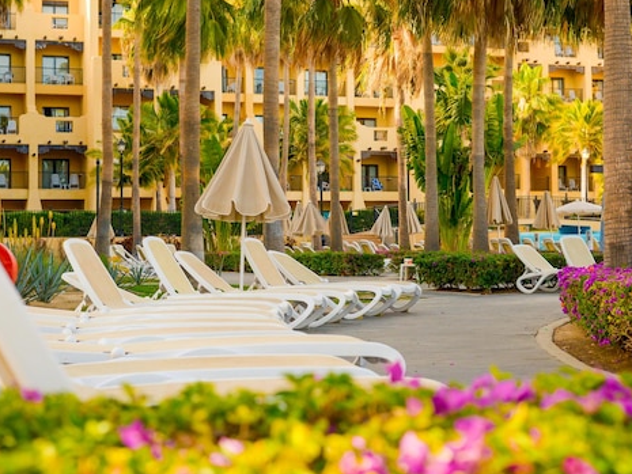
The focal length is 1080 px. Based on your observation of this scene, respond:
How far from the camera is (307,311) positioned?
1172cm

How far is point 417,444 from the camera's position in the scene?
2.15 metres

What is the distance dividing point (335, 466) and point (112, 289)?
8.02 meters

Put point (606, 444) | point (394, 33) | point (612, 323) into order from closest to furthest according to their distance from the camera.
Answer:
point (606, 444)
point (612, 323)
point (394, 33)

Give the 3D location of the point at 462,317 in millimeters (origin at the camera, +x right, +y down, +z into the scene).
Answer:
(2058, 1124, 15118)

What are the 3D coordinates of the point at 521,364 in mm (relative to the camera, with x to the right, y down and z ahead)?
(1818, 1131, 9561)

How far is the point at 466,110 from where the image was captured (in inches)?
1362

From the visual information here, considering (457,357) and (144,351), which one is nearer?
(144,351)

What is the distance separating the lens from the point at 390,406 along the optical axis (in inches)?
103

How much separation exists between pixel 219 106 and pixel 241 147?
1865 inches

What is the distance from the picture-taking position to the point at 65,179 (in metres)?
58.6

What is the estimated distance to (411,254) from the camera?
82.9 feet

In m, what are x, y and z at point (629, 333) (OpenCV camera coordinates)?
(2.69, 0.83, 9.25)

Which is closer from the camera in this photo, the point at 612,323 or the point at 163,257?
the point at 612,323

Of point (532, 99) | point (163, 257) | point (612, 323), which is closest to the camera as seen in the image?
point (612, 323)

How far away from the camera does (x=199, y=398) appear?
2.64 meters

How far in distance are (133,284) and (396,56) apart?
18.9m

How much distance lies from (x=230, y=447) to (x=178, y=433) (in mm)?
278

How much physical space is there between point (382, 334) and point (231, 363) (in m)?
7.66

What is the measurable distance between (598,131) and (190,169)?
139 ft

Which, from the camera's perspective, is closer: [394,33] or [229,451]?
[229,451]

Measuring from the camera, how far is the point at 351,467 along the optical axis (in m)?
2.10

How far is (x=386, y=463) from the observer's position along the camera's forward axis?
2168mm
